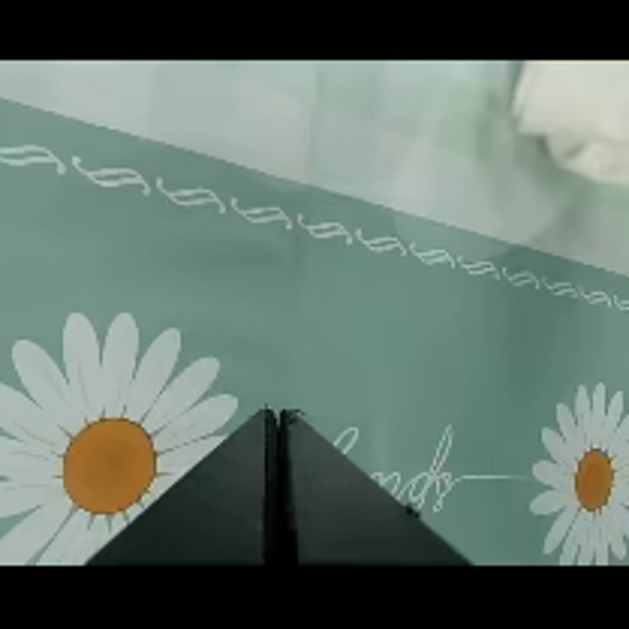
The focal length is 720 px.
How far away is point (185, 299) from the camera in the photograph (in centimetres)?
30.0

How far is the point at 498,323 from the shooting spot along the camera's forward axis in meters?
0.41

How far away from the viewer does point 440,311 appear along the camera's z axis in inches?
15.18

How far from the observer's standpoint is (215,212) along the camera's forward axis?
0.31 meters

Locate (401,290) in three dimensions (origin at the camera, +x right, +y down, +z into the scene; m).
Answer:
(0.044, -0.012, 0.369)

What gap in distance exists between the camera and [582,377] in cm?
45.7

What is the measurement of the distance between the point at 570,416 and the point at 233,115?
0.28 m

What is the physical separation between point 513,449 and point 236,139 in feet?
0.78

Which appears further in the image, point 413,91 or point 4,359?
point 413,91

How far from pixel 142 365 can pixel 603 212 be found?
32.4 centimetres

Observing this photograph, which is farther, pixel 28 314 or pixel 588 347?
pixel 588 347

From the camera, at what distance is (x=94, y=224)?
278mm

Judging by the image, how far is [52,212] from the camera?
0.27 m

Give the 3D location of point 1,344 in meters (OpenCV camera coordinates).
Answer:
(-0.113, 0.011, 0.257)

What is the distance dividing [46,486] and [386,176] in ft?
0.70

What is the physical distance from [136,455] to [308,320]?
0.10m

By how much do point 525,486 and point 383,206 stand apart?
0.615ft

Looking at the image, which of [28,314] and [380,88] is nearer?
[28,314]

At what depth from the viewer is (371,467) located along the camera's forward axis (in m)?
0.36

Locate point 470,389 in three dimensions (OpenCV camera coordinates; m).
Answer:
(0.085, 0.041, 0.398)

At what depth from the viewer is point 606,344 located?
1.551 feet
